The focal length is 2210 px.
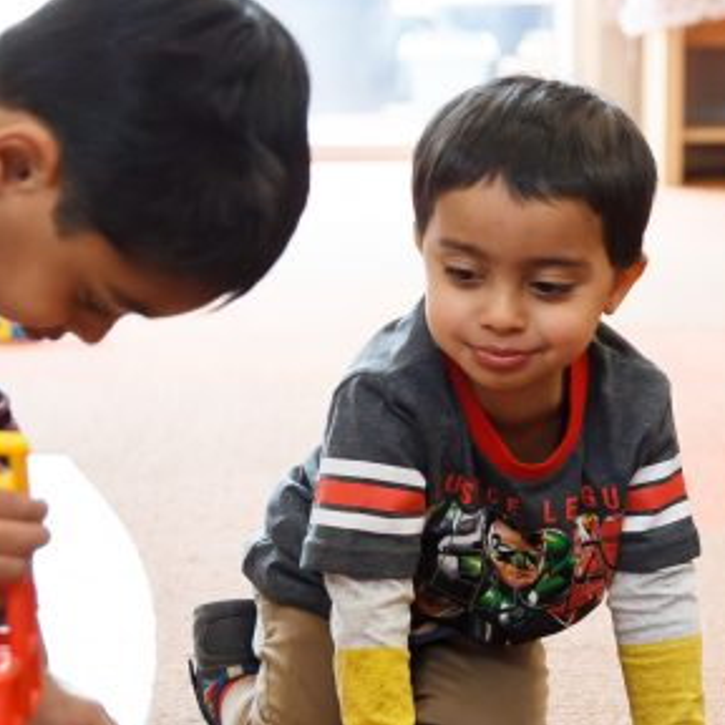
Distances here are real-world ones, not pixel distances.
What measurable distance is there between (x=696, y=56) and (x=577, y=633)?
11.4 feet

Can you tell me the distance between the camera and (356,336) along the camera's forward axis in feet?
10.0

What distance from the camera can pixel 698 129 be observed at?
473 centimetres

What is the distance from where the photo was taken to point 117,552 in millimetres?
1923

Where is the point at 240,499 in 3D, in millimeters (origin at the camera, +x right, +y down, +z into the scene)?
(-116, 131, 2116)

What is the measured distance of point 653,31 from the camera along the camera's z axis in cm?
464

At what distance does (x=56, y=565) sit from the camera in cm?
187

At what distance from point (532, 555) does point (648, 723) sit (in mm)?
128

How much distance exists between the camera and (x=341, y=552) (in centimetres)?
128

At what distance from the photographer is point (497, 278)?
1.26 m

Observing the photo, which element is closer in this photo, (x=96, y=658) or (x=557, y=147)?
(x=557, y=147)

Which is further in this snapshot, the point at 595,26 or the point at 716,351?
the point at 595,26

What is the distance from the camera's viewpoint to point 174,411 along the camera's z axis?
2.56m

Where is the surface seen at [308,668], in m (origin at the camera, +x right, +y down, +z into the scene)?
(-0.03, 0.19, 1.37)

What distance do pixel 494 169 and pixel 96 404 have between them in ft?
4.69

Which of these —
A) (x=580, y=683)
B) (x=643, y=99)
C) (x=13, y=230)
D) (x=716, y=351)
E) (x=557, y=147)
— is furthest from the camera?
(x=643, y=99)

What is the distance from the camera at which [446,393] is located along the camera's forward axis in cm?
130

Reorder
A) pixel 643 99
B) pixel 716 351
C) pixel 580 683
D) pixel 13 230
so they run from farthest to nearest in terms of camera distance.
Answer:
pixel 643 99 → pixel 716 351 → pixel 580 683 → pixel 13 230

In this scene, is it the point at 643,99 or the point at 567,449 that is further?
the point at 643,99

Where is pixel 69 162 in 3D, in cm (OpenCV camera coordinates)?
(-12, -8, 91)

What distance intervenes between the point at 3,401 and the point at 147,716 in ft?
1.45

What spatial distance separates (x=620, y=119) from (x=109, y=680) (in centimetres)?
59

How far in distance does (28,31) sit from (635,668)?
60 cm
